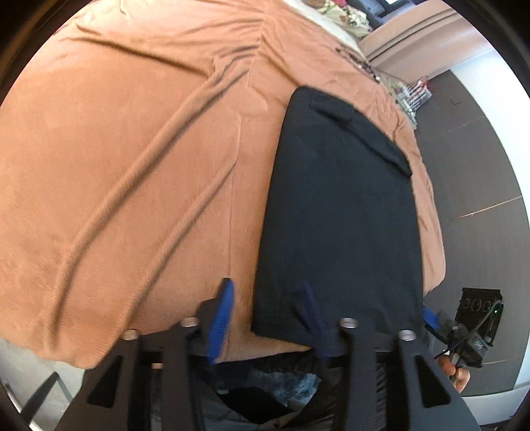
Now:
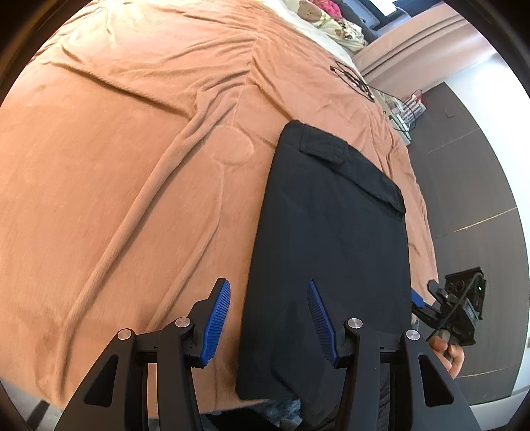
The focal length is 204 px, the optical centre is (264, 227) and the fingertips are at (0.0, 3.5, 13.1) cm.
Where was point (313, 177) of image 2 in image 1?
[324, 129]
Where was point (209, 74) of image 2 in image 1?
[224, 45]
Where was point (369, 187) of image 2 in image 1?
[376, 146]
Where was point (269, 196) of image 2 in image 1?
[283, 142]
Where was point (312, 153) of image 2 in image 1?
[322, 109]
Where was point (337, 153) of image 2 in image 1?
[344, 111]
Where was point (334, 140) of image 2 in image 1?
[341, 102]
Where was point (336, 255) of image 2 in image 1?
[348, 196]
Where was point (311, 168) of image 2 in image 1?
[321, 122]
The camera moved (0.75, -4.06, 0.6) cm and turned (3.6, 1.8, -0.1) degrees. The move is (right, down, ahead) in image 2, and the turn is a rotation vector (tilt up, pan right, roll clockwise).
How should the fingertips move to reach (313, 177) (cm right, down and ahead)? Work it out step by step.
Match in image 1: (324, 129)
Lens distortion: too large to triangulate
Depth by eye ≈ 19.7 cm
Right of the camera ≈ 5.0 cm
Down from the camera ≈ -5.0 cm
Offset = (right, down, depth) − fingertips = (5.0, -5.0, 19.7) − (0.0, 3.5, 13.1) = (5.0, -8.5, 6.6) cm
Between the fingers? no
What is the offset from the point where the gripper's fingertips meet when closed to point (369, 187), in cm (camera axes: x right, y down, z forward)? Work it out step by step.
Match in image 1: (376, 146)
Lens distortion: too large to triangulate
Depth by eye ≈ 23.5 cm
Right of the camera ≈ 13.6 cm
Down from the camera ≈ -5.2 cm
Offset = (right, down, depth) − fingertips = (13.6, -5.2, 23.5) − (0.0, 3.5, 13.1) = (13.6, -8.7, 10.4) cm
Between the fingers? no
